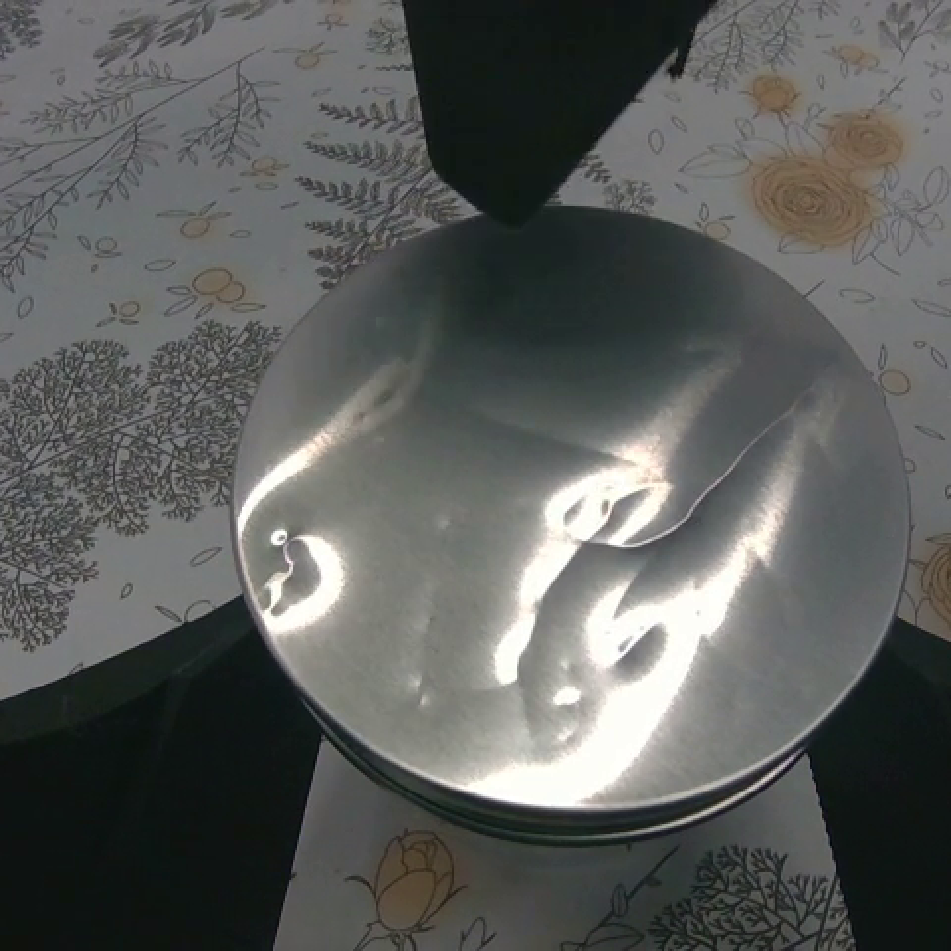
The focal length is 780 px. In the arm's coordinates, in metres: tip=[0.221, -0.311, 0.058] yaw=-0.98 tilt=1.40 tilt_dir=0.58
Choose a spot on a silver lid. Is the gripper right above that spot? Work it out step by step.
Silver lid: at (573, 516)
Going straight down, the gripper lands at: (559, 576)
Gap right in the image ≈ -0.002 m
Gap up in the image ≈ -0.018 m (as if seen from straight overhead; perspective puts the point's pixel above the landing spot)
Image right, in the arm's axes = (cos(yaw), sin(yaw)) = (cos(-0.98), sin(-0.98)) = (0.557, -0.830)
Image up, in the arm's axes = (-sin(yaw), cos(yaw)) = (0.830, 0.557)
Move = gap right · image right + gap up · image up = -0.002 · (0.557, -0.830) + (-0.018) · (0.830, 0.557) = (-0.016, -0.008) m
Target = tip + move = (0.221, -0.311) + (-0.016, -0.008) = (0.205, -0.319) m
Distance to move = √((-0.016)² + (-0.008)²) = 0.018 m
Lined up (within 0.02 m)? 0.018 < 0.02, so yes
